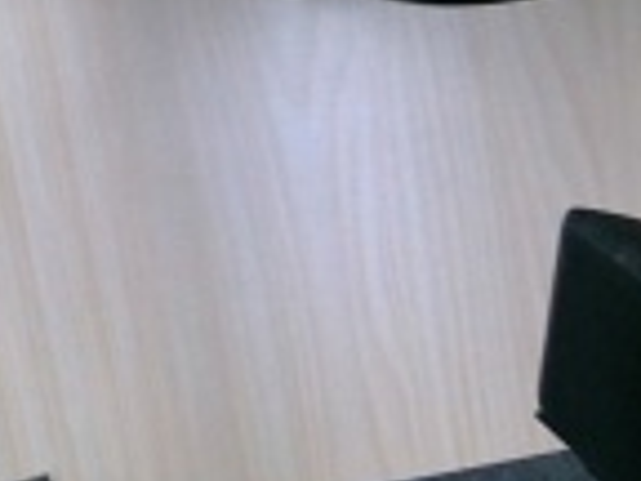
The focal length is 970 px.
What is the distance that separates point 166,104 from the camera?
16.69 inches

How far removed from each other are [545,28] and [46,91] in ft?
0.729

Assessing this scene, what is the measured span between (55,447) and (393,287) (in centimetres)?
17.8

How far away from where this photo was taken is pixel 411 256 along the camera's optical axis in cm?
46.9

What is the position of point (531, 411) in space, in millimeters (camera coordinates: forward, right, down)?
(503, 99, 83)

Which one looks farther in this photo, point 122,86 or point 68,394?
point 68,394

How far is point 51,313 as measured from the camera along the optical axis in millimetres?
436

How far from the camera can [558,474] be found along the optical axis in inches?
50.38

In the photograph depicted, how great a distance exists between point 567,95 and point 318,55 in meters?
0.116

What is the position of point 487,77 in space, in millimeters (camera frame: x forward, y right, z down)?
(454, 72, -73)

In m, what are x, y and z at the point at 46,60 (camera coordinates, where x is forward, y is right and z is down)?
(0.407, -0.119, -0.079)

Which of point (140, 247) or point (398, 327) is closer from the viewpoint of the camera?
point (140, 247)

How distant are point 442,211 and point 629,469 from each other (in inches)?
14.73

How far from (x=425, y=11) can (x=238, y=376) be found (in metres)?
0.187

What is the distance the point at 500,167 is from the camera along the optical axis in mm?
467

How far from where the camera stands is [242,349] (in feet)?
1.514

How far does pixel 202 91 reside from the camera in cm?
42.6

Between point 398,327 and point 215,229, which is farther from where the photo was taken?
point 398,327

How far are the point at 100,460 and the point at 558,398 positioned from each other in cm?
38.9

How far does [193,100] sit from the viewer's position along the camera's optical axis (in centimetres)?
42.6

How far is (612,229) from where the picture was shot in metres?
0.098
